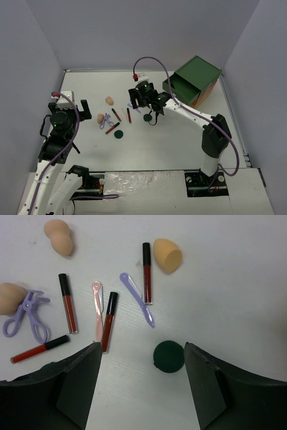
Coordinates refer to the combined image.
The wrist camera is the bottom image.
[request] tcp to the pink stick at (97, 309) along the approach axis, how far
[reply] 13.0 cm
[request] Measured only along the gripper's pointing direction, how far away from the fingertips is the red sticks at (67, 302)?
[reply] 13.5 cm
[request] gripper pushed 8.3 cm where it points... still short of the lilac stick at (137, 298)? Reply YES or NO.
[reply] YES
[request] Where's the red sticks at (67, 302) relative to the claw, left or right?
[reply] Left
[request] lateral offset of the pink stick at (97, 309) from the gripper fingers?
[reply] 7.6 cm to the left
